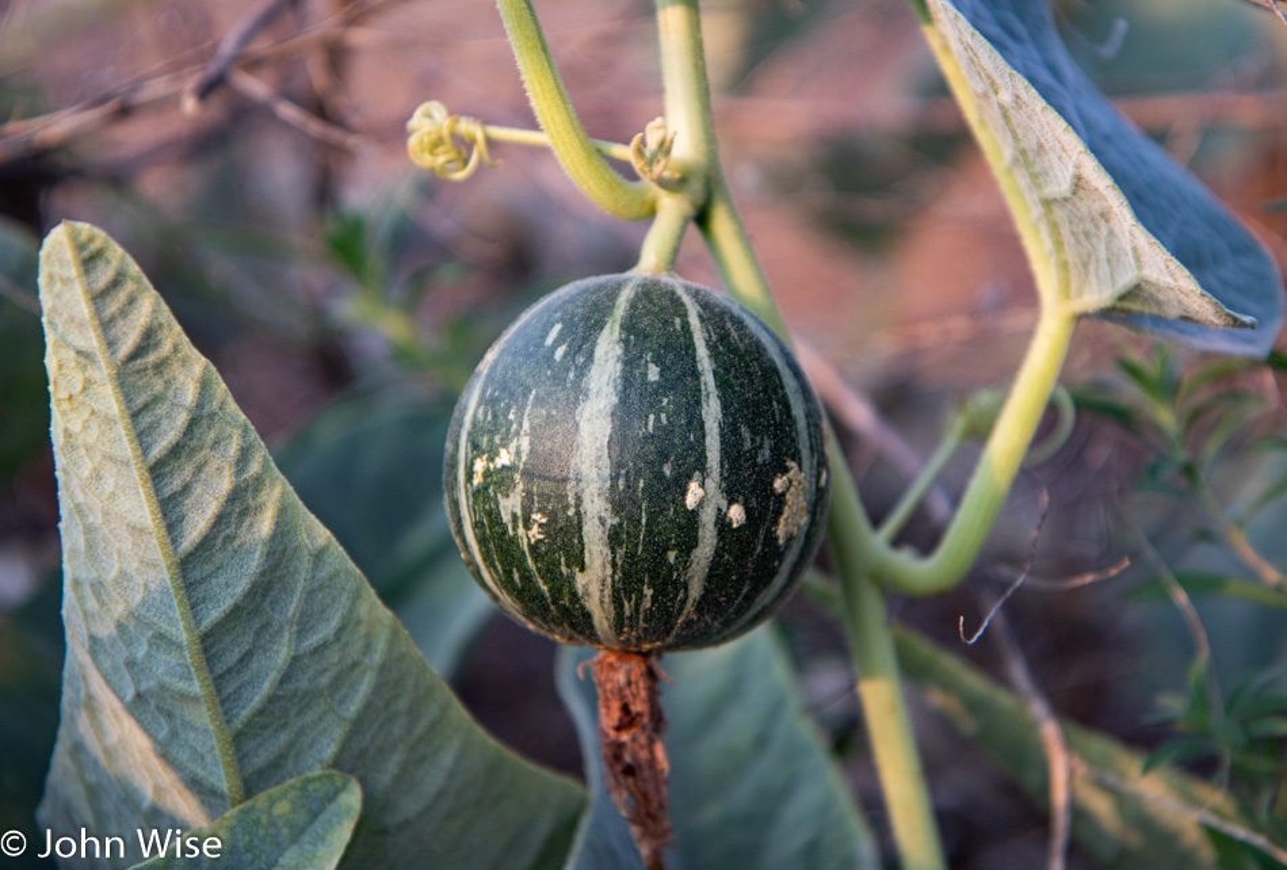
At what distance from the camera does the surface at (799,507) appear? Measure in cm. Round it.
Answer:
Maybe 25 cm.
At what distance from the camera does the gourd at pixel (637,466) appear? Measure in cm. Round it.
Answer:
Maybe 24 cm.
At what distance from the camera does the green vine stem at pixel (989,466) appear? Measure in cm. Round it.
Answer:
Maybe 29 cm.
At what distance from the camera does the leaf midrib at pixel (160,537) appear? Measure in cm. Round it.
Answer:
Maybe 25 cm.
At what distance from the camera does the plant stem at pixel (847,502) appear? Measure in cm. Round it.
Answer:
Maybe 29 cm.
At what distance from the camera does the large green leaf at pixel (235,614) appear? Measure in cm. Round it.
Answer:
Maybe 25 cm.
